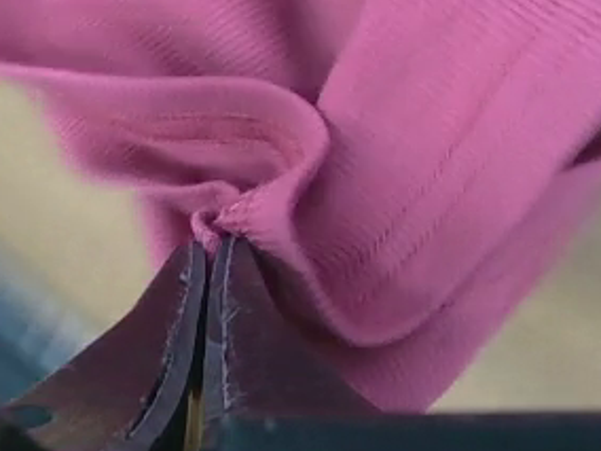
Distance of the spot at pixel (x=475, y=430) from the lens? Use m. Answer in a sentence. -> The camera sees the spot at pixel (x=475, y=430) at a depth of 0.035 m.
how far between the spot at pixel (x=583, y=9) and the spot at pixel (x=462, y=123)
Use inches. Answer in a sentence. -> The segment joining the spot at pixel (x=583, y=9) and the spot at pixel (x=462, y=123) has a length of 1.3 in.
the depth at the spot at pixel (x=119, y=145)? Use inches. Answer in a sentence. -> Measured from the camera, the spot at pixel (x=119, y=145) is 6.7 in away.
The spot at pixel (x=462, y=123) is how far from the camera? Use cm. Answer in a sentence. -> Relative to the camera, the spot at pixel (x=462, y=123) sits at a depth of 16.6 cm.
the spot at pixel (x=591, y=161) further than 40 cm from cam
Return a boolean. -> false
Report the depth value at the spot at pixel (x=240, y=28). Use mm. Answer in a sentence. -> From where the picture was taken, the spot at pixel (x=240, y=28) is about 163 mm away.
